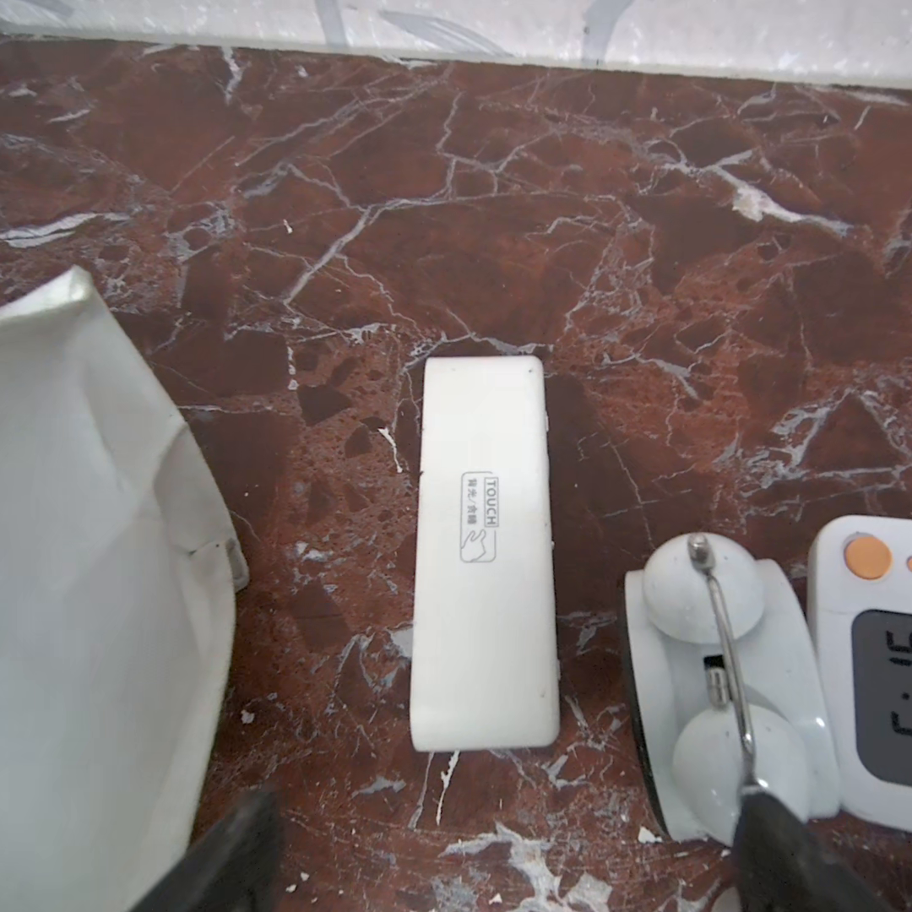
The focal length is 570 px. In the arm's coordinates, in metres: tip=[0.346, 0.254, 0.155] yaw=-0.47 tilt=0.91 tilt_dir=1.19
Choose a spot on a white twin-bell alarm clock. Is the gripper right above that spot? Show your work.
White twin-bell alarm clock: at (686, 685)
Spot straight below the gripper: (548, 796)
Offset right in the image ≈ 0.043 m
Offset up in the image ≈ 0.028 m
Image right, in the arm's axes = (cos(yaw), sin(yaw)) = (cos(-0.47), sin(-0.47)) = (0.892, -0.453)
Image up, in the arm's axes = (-sin(yaw), cos(yaw)) = (0.453, 0.892)
Move = offset right · image right + offset up · image up = 0.043 · (0.892, -0.453) + 0.028 · (0.453, 0.892) = (0.051, 0.005) m
Goal = tip + move = (0.346, 0.254) + (0.051, 0.005) = (0.397, 0.259) m
Length of the move = √(0.051² + 0.005²) = 0.051 m
Lined up (within 0.02 m)? 0.051 ≥ 0.02, so no
